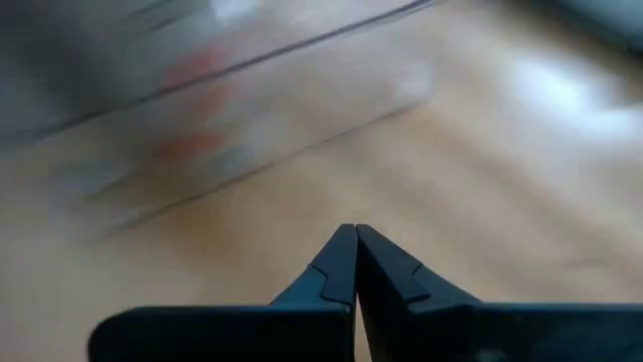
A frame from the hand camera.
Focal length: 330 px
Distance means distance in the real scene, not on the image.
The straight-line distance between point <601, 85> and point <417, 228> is eighteen centimetres.
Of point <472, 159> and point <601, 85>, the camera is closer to point <472, 159>.
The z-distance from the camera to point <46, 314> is fifteen centimetres.
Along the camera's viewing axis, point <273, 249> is seventeen centimetres out.
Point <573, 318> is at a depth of three centimetres.
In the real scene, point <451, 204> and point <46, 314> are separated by twenty-one centimetres, point to point.
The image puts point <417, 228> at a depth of eighteen centimetres.
